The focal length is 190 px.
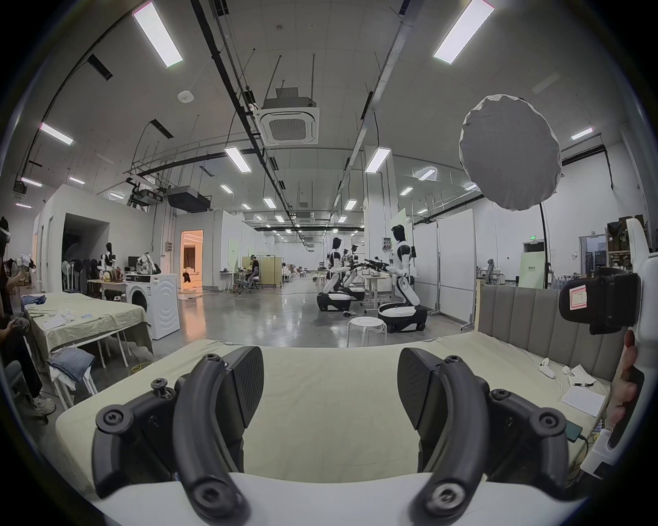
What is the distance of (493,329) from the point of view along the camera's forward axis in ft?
3.09

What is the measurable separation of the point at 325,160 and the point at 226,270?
569.7 cm

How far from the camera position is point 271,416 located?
483 mm

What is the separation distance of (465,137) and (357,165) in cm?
653.4

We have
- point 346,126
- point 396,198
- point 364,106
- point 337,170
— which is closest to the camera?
point 364,106

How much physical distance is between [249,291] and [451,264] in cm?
646.9

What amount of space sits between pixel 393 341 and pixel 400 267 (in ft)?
3.37

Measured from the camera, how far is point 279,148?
6079 mm

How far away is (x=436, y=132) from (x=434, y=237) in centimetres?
402.8

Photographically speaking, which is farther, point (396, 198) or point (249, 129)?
point (396, 198)

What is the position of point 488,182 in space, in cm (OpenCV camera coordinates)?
(118.4, -60.5, 104.5)

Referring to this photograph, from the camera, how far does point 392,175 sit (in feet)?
20.73

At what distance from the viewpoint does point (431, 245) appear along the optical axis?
359.7 cm

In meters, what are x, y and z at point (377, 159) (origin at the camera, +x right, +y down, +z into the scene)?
(1.146, -2.460, 4.086)

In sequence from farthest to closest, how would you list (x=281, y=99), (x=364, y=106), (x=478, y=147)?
(x=364, y=106)
(x=281, y=99)
(x=478, y=147)

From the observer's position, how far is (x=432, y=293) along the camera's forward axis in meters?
3.56

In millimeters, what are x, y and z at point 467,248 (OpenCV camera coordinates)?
(2115, -232, 2484)

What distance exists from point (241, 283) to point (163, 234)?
370.1 cm

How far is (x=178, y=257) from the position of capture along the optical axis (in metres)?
6.26

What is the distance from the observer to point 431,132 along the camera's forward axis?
4.65 meters

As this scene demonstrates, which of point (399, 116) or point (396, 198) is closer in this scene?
point (399, 116)

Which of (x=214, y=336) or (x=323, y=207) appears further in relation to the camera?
(x=323, y=207)

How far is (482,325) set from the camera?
3.459 feet
